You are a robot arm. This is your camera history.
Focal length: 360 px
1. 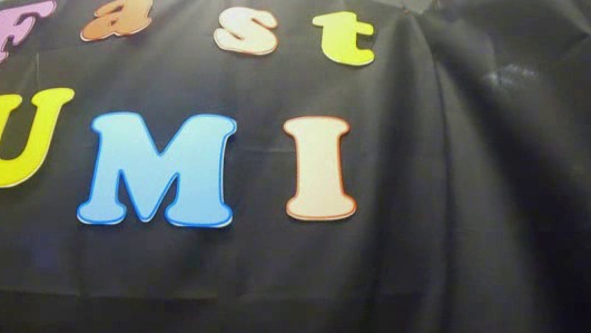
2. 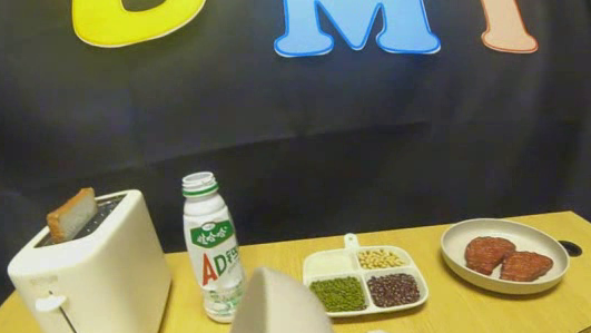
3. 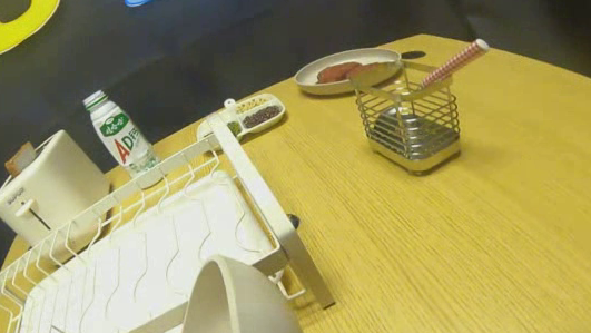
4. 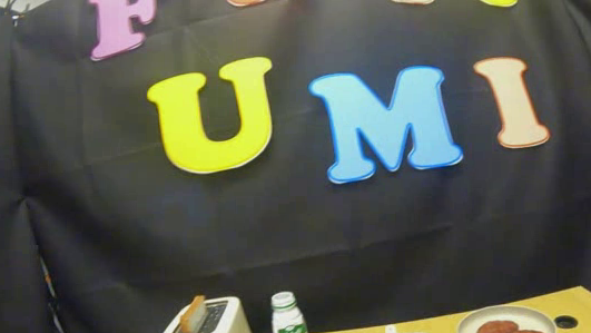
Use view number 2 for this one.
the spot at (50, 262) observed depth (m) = 0.275
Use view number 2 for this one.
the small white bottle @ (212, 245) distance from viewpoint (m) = 0.363
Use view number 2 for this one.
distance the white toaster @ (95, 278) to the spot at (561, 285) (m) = 0.566
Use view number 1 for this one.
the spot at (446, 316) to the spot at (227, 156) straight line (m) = 0.674
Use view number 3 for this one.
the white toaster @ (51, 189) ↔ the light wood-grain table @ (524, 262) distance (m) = 0.542
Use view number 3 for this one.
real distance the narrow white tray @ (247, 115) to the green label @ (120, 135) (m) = 0.227
